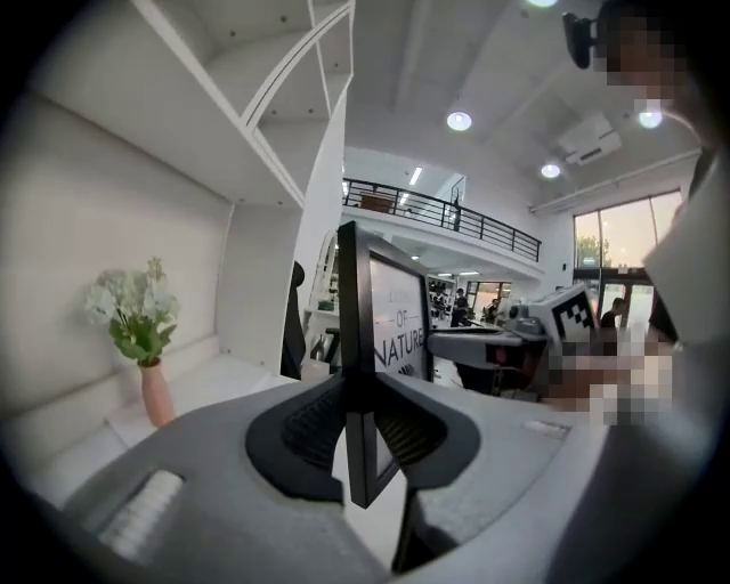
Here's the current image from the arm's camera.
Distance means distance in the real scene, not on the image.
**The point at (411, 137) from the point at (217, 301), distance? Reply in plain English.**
Straight line: 4.5 m.

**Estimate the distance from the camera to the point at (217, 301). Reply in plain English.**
The camera is 0.4 m from the point at (217, 301).

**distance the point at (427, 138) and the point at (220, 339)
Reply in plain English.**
About 4.6 m.

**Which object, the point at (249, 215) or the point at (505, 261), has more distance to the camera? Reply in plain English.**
Probably the point at (505, 261).

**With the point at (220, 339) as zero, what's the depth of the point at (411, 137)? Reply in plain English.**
I'd say 2.5 m.

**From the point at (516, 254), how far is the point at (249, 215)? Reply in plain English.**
It's about 4.9 m.

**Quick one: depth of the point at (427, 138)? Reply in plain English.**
Looks like 2.9 m.

